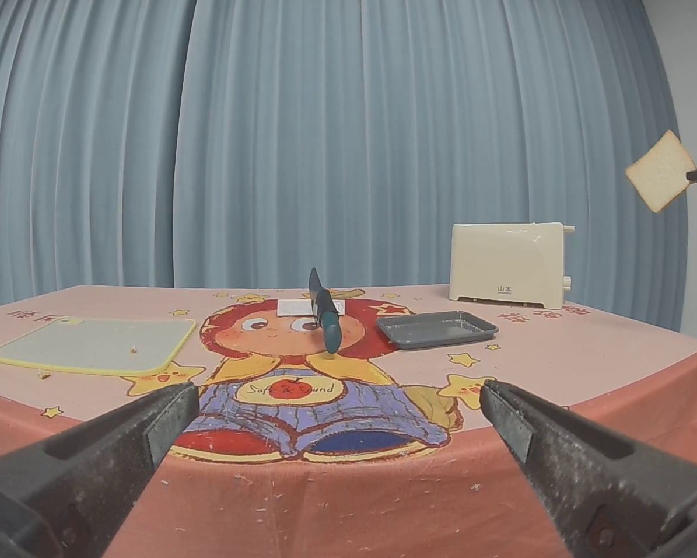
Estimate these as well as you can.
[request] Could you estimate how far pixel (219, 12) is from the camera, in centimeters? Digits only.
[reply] 100.3
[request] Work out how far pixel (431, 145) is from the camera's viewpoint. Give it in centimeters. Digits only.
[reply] 122.1
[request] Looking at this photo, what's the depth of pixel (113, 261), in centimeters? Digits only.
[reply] 111.6
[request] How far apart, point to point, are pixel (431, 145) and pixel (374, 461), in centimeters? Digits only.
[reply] 129.4
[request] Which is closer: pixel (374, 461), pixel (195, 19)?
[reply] pixel (374, 461)
